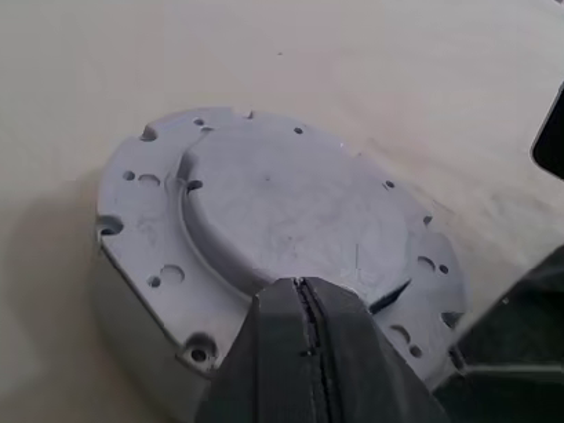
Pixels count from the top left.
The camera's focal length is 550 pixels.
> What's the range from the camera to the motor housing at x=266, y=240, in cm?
11.8 cm
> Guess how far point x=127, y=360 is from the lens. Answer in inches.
4.7 in
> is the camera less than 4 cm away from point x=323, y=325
no
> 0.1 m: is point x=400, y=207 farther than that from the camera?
yes
